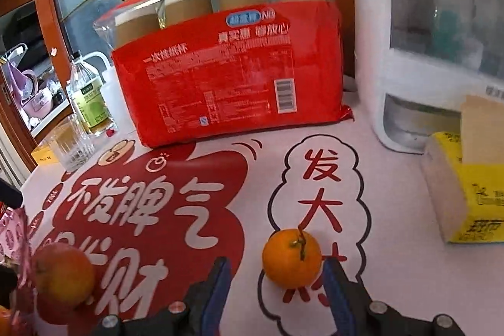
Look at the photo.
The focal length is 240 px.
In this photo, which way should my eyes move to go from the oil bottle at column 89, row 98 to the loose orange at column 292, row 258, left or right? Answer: right
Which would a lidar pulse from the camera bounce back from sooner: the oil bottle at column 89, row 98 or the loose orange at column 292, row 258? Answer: the loose orange
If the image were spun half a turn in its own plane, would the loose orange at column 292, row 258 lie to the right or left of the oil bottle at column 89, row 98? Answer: left
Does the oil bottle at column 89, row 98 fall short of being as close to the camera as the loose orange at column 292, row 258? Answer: yes
